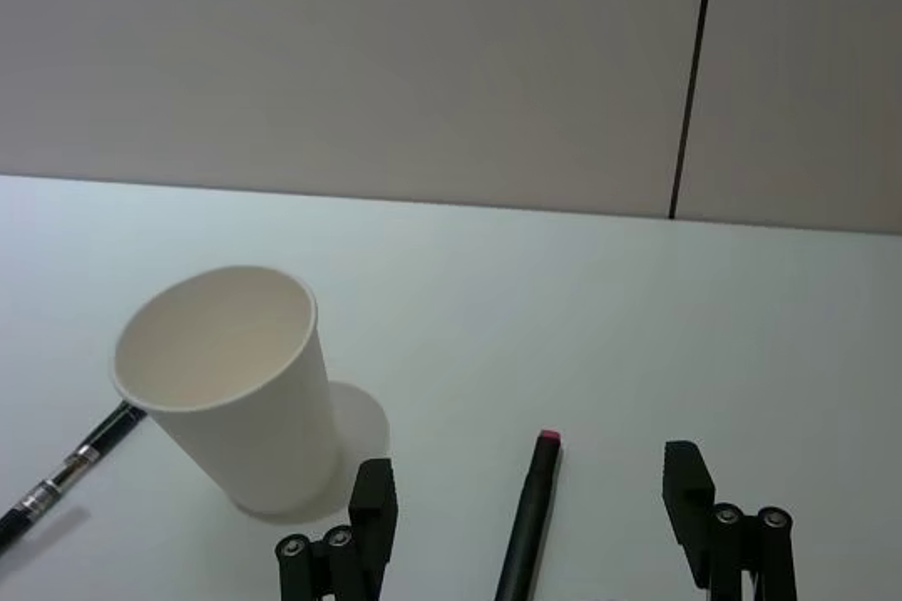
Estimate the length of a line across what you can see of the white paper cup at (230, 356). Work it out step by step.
True size ≈ 12.4 cm
Endpoints: (162, 292), (337, 456)
Size in the image = sqrt((337 - 162)^2 + (456 - 292)^2) = 240 px
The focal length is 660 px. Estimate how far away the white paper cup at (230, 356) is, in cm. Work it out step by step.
Distance from the camera = focal length * true size / size in the image = 660 * 12.4 / 240 = 34.1 cm
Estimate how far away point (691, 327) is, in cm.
43.7
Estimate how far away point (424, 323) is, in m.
0.447
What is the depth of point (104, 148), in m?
0.556
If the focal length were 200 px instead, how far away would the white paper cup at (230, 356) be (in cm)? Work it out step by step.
Distance from the camera = focal length * true size / size in the image = 200 * 12.4 / 240 = 10.3 cm
